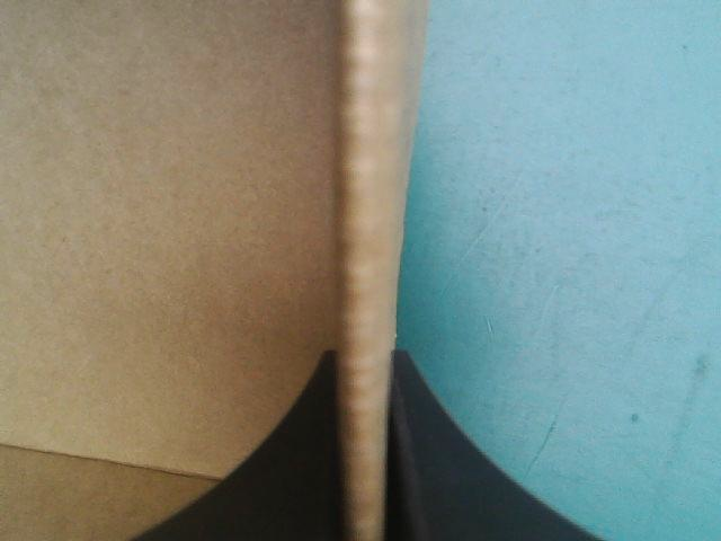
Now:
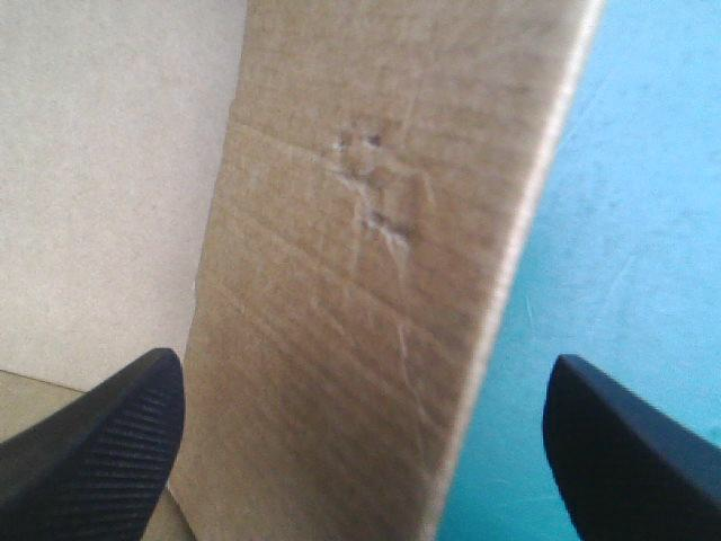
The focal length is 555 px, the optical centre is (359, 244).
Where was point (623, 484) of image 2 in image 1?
on the gripper
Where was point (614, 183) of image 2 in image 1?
[560, 239]
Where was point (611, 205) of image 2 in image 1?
[559, 254]
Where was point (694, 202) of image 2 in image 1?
[615, 251]
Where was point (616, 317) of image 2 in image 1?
[570, 334]
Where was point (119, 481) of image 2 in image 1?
on the gripper
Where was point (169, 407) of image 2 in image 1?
on the gripper
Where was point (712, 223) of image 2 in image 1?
[629, 266]
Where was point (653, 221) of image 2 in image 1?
[589, 265]
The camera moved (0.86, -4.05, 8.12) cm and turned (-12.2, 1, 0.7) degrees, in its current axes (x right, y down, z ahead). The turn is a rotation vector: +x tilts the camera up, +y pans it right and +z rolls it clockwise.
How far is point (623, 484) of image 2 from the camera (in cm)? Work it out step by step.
Same point in image 1: it moves with the camera, so can't triangulate
Depth ≈ 9.1 cm
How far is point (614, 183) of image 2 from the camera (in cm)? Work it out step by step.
Same point in image 1: (560, 239)
Lens distortion: small
Corrected for the turn = (560, 239) rotated by (12.2, -1, -0.7) degrees = (553, 117)
Shift in y = 117 − 183 = -66 px
Pixels from centre = 117 − 244 = -127 px
Depth = (focal length × move down − pixels from centre × move ahead) ÷ shift = (555 × (-4.05) − (-127) × 8.12) ÷ (-66) = (-2247.75 − (-1031.24)) ÷ (-66) = -1216.51 ÷ (-66) = 18.4 cm
